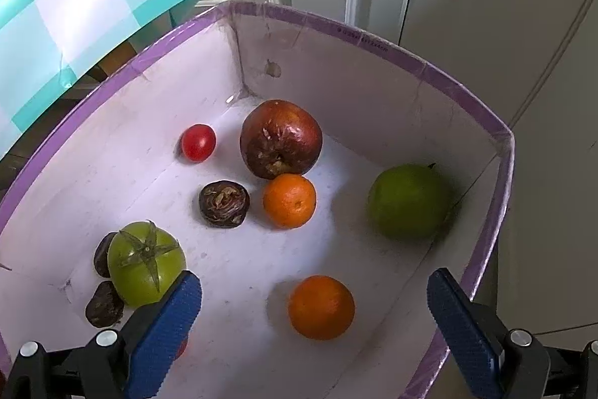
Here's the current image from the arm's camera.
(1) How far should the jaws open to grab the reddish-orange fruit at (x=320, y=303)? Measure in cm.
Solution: about 4.2 cm
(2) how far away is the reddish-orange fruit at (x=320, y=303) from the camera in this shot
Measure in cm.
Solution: about 17.9 cm
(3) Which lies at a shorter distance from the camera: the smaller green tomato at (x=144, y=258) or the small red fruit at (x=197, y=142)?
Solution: the smaller green tomato
